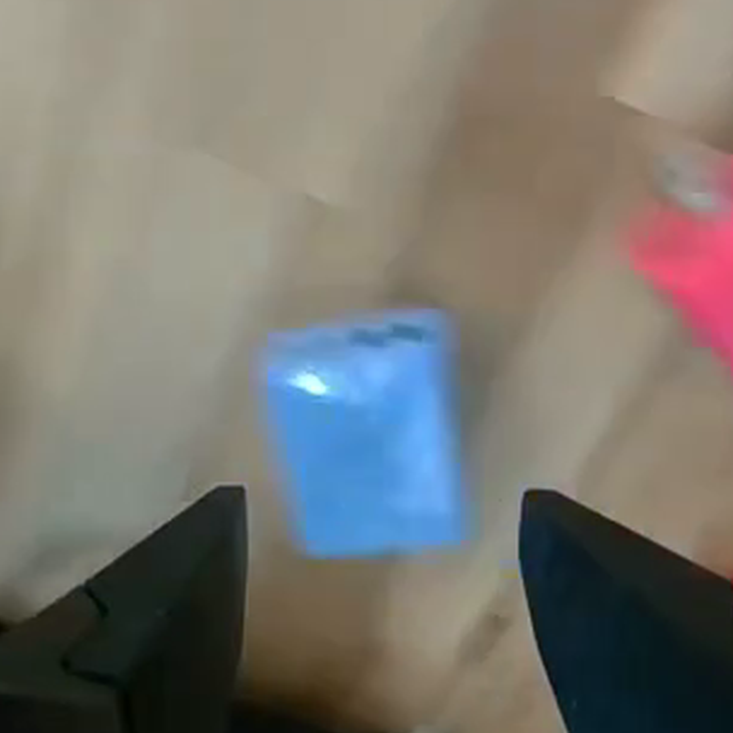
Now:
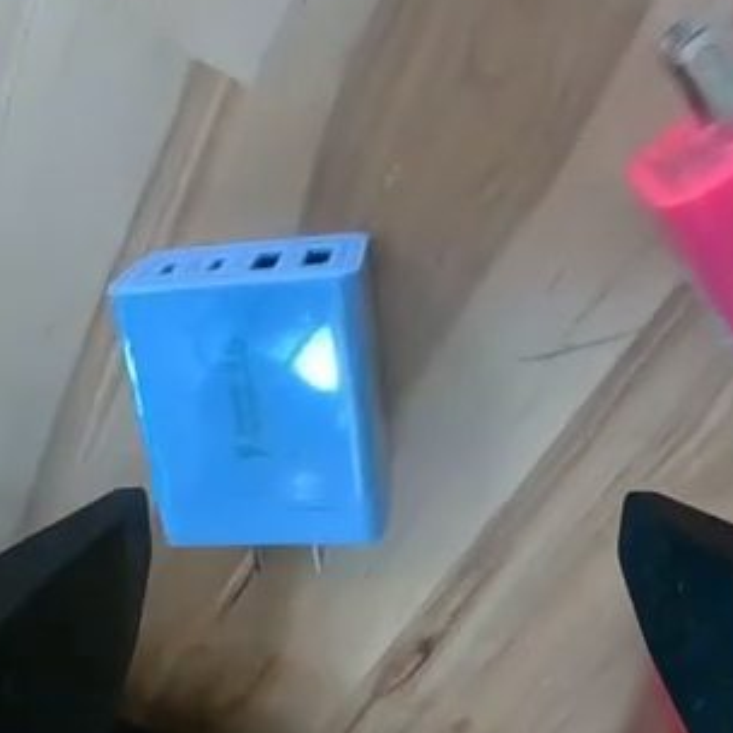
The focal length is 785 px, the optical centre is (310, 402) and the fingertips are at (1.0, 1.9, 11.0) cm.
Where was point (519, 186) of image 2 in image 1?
[547, 265]
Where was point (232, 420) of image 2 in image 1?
[354, 455]
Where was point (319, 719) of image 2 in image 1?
[418, 693]
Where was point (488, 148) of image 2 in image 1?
[521, 239]
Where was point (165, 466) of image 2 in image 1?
[303, 494]
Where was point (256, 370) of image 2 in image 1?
[370, 416]
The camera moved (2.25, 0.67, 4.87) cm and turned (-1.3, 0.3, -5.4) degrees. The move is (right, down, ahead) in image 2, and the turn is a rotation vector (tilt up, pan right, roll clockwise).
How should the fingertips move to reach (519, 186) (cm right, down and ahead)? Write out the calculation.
In image 1: (547, 265)
Lens distortion: small
With the camera's turn undone = (547, 265) rotated by (1.3, -0.3, 5.4) degrees = (556, 270)
Parallax in y = 270 - 186 = 84 px
Pixels from centre = 270 - 402 = -132 px
Depth = (focal length * move down - pixels from centre * move ahead) / parallax = (785 * 0.67 - (-132) * 4.87) / 84 = (525.95 - (-642.84)) / 84 = 1168.79 / 84 = 13.9 cm
Right of the camera = (x - centre x) * depth / focal length = (519 - 310) * 13.9 / 785 = 3.7 cm
Down from the camera = (y - centre y) * depth / focal length = (186 - 402) * 13.9 / 785 = -3.8 cm
Offset = (right, down, depth) - fingertips = (3.7, -3.8, 13.9) - (1.0, 1.9, 11.0) = (2.7, -5.7, 2.9) cm
Between the fingers? no
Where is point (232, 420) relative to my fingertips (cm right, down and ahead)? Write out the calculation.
In image 1: (354, 455)
Lens distortion: small
With the camera's turn undone = (354, 455) rotated by (1.3, -0.3, 5.4) degrees = (345, 441)
Parallax in x = 345 - 232 = 113 px
Pixels from centre = 345 - 310 = 35 px
Depth = (focal length * move right - pixels from centre * move ahead) / parallax = (785 * 2.25 - 35 * 4.87) / 113 = (1766.25 - 170.45) / 113 = 1595.8 / 113 = 14.1 cm
Right of the camera = (x - centre x) * depth / focal length = (232 - 310) * 14.1 / 785 = -1.4 cm
Down from the camera = (y - centre y) * depth / focal length = (420 - 402) * 14.1 / 785 = 0.3 cm
Offset = (right, down, depth) - fingertips = (-1.4, 0.3, 14.1) - (1.0, 1.9, 11.0) = (-2.4, -1.6, 3.1) cm
Between the fingers? no
